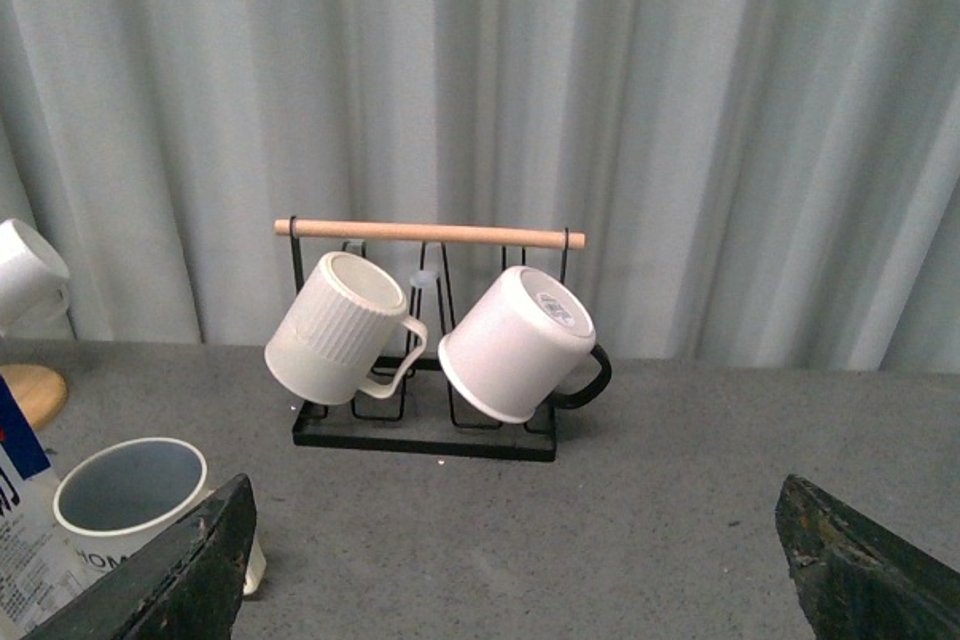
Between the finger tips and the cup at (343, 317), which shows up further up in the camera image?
The cup at (343, 317) is further up in the camera image.

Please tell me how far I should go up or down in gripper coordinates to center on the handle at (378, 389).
It's 22.2 centimeters down in the gripper's frame.

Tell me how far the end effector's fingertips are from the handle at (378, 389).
About 43.0 centimeters from the handle at (378, 389).

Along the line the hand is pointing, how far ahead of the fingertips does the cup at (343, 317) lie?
33.4 centimeters more.

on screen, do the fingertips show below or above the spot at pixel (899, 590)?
In the photo, the fingertips are above the spot at pixel (899, 590).

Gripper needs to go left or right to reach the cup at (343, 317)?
For the cup at (343, 317), it's left.

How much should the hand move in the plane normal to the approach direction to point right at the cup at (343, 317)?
Shift 8.8 centimeters left and 14.2 centimeters down.

